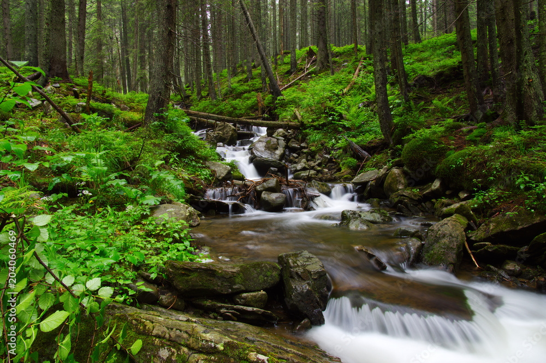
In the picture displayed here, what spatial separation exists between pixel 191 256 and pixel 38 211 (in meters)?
1.78

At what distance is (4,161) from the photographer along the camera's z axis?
232cm

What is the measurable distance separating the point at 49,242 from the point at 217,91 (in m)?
22.7

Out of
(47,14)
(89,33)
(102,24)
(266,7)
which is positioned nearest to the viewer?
(47,14)

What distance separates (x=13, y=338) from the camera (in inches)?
40.8

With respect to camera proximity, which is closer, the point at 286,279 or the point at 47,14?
the point at 286,279

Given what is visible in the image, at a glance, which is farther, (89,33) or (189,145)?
(89,33)

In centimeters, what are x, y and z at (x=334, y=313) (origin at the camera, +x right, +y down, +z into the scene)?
(83, 179, 365)

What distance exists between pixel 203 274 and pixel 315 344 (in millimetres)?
1529

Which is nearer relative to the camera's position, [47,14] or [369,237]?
[369,237]

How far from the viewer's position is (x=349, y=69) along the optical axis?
18.5 metres

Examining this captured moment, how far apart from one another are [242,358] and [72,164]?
189 inches

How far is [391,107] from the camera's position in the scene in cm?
1205

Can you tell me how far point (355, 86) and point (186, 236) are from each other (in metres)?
14.5

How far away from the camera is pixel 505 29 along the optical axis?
21.6ft

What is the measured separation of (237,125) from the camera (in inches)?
587

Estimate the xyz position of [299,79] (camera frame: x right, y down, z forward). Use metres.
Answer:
(1.92, -7.36, 19.55)

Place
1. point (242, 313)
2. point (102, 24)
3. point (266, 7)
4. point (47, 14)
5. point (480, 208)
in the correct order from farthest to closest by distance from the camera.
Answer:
point (266, 7), point (102, 24), point (47, 14), point (480, 208), point (242, 313)

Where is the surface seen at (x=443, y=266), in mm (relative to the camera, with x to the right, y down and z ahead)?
(2886, 1445, 4574)

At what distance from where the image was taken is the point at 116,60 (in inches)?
1366

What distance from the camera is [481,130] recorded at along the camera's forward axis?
7262 millimetres

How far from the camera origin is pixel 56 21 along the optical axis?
9742mm

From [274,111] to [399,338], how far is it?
13605 millimetres
